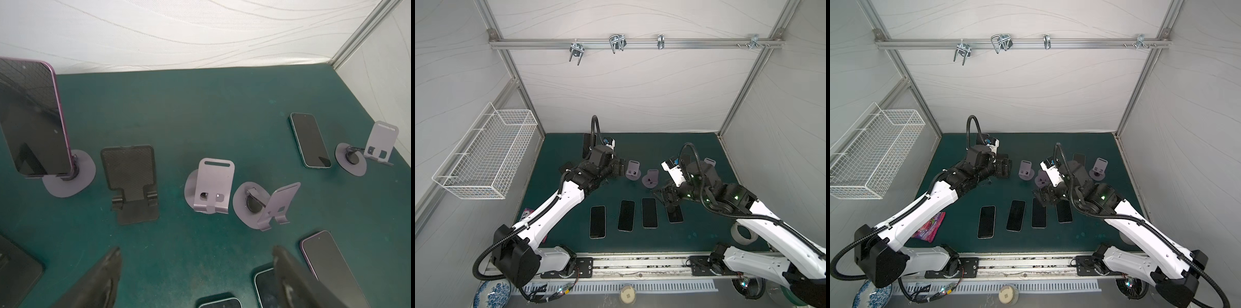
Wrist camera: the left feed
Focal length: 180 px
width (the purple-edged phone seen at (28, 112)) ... 76 mm.
